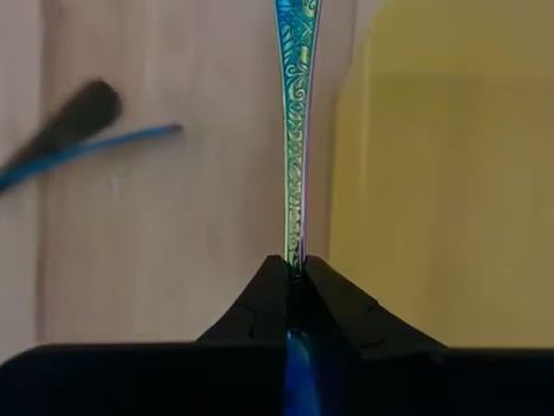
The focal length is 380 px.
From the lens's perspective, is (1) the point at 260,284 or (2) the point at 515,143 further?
(2) the point at 515,143

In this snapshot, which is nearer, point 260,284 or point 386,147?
point 260,284

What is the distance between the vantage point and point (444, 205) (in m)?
0.183

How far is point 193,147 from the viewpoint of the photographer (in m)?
0.172

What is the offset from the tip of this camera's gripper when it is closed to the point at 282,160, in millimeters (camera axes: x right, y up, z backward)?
(-5, 43, -66)

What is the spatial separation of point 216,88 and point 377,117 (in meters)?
0.076

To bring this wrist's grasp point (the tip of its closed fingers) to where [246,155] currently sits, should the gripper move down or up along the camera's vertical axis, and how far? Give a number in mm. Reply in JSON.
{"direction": "up", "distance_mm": 45}

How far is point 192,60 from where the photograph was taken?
6.64 inches

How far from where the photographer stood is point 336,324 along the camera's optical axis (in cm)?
7.1

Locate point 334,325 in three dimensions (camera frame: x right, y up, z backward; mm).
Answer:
(11, -22, -71)

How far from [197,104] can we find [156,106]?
0.019 m

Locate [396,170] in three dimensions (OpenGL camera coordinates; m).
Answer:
(0.057, 0.018, -0.180)

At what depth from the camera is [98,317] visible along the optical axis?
175 millimetres

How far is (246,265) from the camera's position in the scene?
17.8cm

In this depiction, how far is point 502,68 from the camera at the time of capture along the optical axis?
0.591 ft

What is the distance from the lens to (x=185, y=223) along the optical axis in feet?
0.572

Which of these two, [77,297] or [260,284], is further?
[77,297]

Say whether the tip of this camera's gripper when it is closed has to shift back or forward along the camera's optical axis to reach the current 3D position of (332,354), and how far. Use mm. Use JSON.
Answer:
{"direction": "back", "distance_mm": 36}

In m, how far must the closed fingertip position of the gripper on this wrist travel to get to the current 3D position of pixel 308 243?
0.071

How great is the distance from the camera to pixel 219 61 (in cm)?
17.0

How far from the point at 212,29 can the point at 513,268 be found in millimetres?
185

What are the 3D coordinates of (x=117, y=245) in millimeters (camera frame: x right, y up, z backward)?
(-75, -18, -173)

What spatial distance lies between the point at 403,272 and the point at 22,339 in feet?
0.610

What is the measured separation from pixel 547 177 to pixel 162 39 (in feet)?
0.642

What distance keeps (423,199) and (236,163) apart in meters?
0.091
